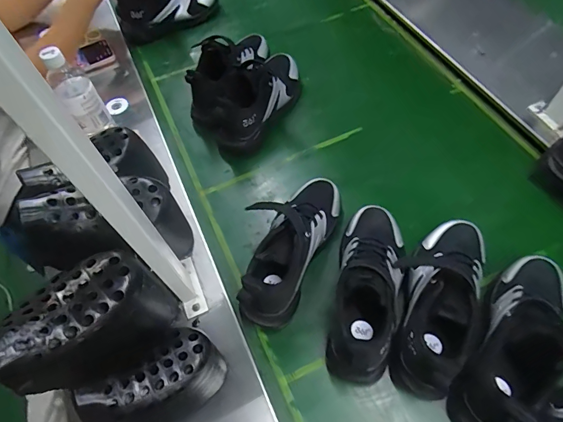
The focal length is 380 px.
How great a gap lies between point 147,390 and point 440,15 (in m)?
1.115

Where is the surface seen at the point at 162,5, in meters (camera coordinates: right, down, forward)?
(-0.259, -0.449, 0.831)

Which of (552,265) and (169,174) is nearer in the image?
(552,265)

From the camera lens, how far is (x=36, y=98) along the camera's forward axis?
224 mm

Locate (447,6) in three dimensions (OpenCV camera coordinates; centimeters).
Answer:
(44.1, -54.2, 101.5)

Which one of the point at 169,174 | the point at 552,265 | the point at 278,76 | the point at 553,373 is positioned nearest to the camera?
the point at 553,373

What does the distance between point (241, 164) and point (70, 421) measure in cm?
83.1

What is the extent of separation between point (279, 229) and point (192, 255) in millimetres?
151

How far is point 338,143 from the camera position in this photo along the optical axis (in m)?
0.694

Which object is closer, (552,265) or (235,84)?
(552,265)

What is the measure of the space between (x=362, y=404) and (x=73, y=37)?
0.908 m

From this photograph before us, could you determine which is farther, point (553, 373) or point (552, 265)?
point (552, 265)

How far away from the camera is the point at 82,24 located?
809mm

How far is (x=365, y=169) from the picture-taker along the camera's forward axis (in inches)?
25.90

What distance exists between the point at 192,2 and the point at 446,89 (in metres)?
0.589

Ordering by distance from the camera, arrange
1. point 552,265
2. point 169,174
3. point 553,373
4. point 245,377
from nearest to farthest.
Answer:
point 553,373 < point 552,265 < point 169,174 < point 245,377

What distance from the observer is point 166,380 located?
38.6 cm

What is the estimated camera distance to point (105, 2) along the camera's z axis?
30.27 inches

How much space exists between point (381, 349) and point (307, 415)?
12.7cm

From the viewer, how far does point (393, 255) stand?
512 millimetres

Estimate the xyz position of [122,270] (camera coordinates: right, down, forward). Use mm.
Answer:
(-157, 59, 376)

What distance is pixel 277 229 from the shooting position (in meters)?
0.517

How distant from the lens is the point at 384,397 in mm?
479
